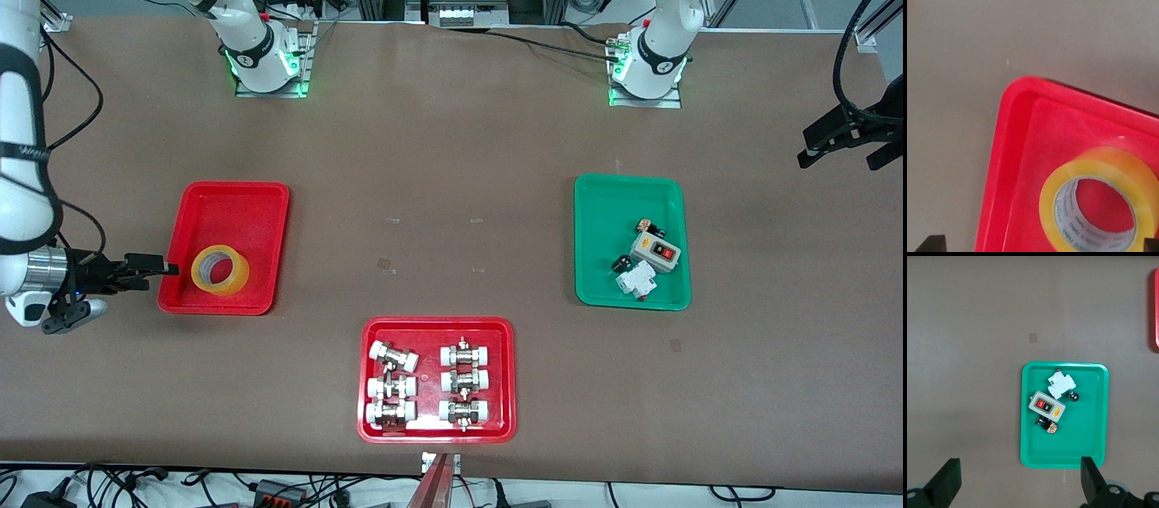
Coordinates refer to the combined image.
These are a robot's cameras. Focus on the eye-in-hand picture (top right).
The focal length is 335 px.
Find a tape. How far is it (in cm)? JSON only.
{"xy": [1137, 200], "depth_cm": 28.2}
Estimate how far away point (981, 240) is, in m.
0.396
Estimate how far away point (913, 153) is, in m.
0.462
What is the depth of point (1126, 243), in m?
0.313
